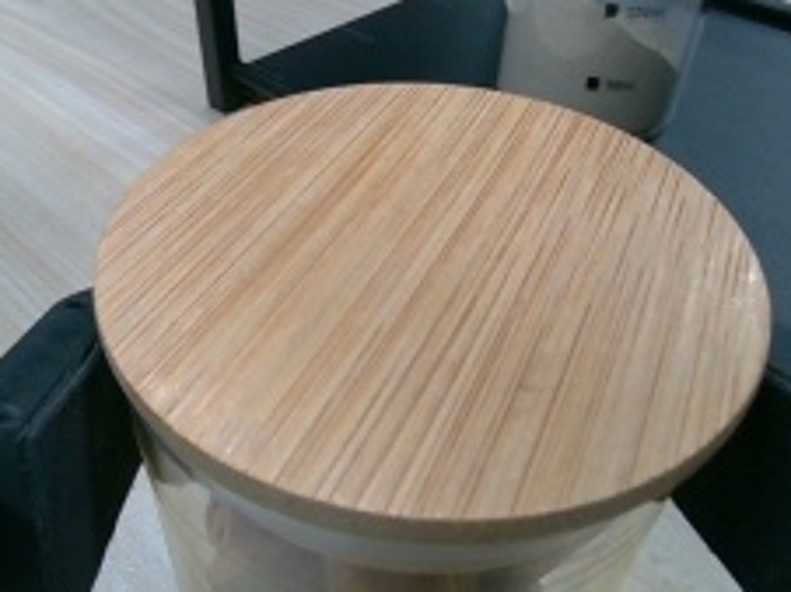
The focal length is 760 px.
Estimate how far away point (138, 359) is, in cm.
6.6
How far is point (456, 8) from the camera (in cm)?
35.3
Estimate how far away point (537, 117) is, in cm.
9.7
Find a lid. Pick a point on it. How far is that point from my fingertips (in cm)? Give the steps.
Where the fingertips would meet: pixel (384, 336), depth ~ 11.2 cm
Lid: pixel (432, 299), depth ~ 7.0 cm
Forward = object depth - fingertip depth = 7.0 - 11.2 = -4.2 cm
Right of the fingertips ~ 0.1 cm
Down from the fingertips ~ -0.6 cm
Distance = sqrt(forward**2 + right**2 + down**2) = sqrt((-4.2)**2 + 0.1**2 + (-0.6)**2) = 4.2 cm
